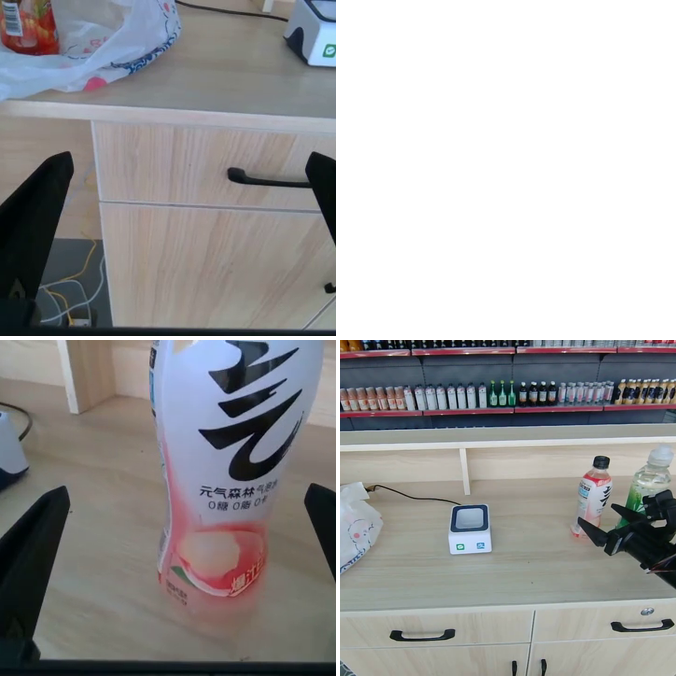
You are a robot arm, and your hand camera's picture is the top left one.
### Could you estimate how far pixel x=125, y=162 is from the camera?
38 cm

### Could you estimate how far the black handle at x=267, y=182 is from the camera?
38 cm

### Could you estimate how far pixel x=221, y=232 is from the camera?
48 cm

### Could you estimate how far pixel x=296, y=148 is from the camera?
37 cm

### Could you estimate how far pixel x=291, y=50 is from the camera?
49 cm

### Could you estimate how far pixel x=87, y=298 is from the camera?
112 cm

